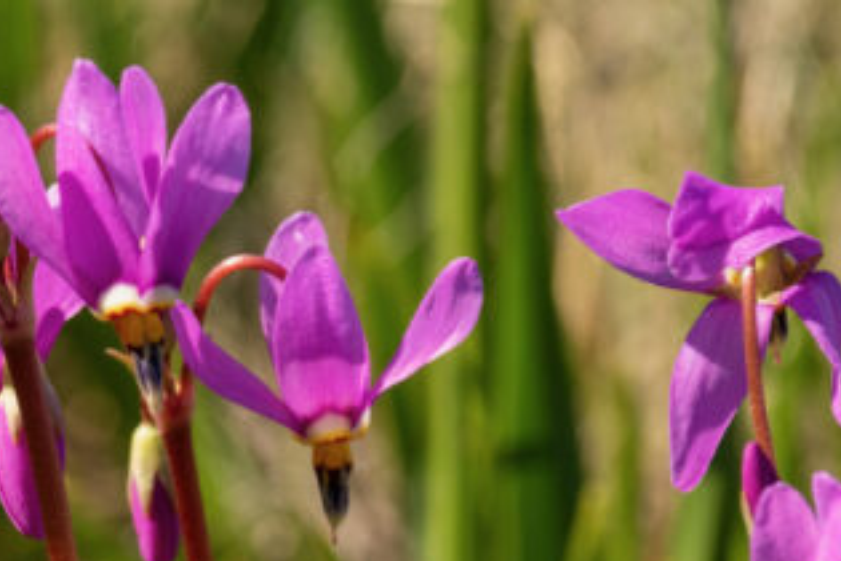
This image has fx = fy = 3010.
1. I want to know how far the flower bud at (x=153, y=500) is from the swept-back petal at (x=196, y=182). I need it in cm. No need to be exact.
~3 cm.
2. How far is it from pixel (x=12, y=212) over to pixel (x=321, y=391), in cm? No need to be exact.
~3 cm.
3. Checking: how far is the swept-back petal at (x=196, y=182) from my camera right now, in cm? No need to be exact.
~26 cm.
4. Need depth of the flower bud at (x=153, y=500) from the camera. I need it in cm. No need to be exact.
~28 cm.
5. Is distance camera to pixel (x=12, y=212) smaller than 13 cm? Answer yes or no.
No.
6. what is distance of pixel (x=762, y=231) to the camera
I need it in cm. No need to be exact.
~26 cm.
